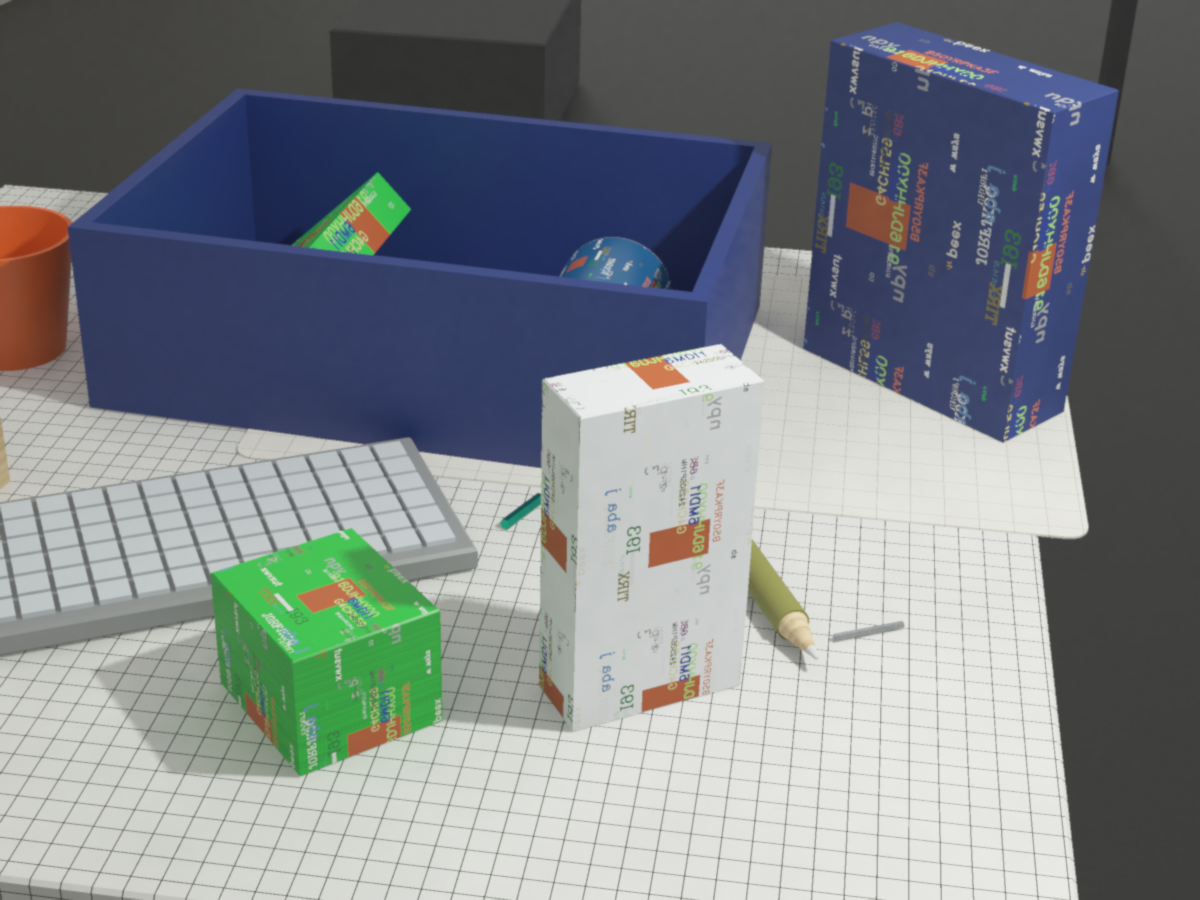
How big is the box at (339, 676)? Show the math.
Physical size ≈ 10.5 cm
Opposite edges: (298, 545), (363, 750)
Size in the image = sqrt((363 - 298)^2 + (750 - 545)^2) = 215 px
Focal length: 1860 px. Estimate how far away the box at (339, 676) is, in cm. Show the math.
Depth = focal length * physical size / size in the image = 1860 * 10.5 / 215 = 90.8 cm
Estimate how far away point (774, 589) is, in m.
0.965
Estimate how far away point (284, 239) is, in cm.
135.0
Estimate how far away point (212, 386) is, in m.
1.122
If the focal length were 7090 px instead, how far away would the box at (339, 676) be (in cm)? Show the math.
Depth = focal length * physical size / size in the image = 7090 * 10.5 / 215 = 346.3 cm
